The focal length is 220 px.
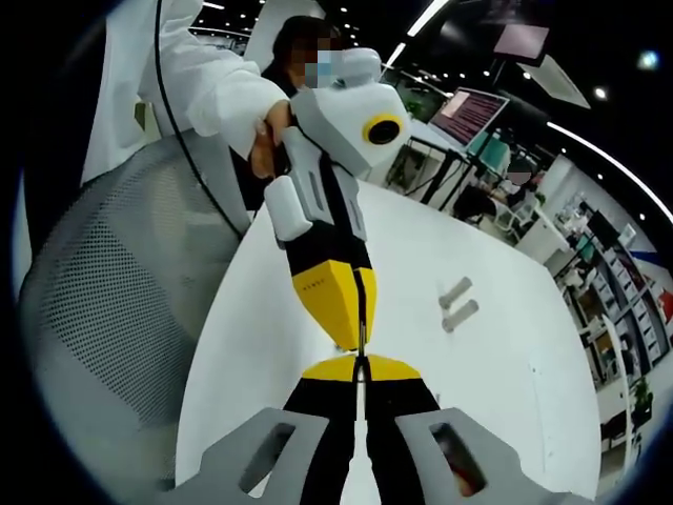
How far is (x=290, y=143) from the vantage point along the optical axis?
110 mm

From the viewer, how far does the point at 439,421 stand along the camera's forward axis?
1.88 inches

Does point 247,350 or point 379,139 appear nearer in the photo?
point 379,139

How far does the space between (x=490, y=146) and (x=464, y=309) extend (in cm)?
176.3

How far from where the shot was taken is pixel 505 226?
6.829 ft

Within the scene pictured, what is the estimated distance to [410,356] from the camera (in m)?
0.26

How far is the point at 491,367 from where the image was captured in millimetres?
287

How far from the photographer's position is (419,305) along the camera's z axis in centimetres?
33.1

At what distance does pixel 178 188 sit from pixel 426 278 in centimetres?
40.1

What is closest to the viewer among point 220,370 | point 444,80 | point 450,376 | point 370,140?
point 370,140

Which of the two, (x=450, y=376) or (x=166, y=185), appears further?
(x=450, y=376)

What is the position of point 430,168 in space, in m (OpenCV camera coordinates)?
(0.778, -0.862, 1.958)

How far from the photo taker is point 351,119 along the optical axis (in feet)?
0.38

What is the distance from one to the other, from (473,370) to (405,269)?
0.679 ft

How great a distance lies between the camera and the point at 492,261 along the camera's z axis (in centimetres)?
54.1

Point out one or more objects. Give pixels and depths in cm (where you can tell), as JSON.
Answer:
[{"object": "mesh chair", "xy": [117, 317]}, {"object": "thin cotter pin", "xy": [361, 340], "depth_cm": 11.4}]

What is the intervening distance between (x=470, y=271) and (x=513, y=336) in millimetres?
180

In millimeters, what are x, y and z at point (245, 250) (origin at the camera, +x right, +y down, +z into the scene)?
(-145, -9, 286)
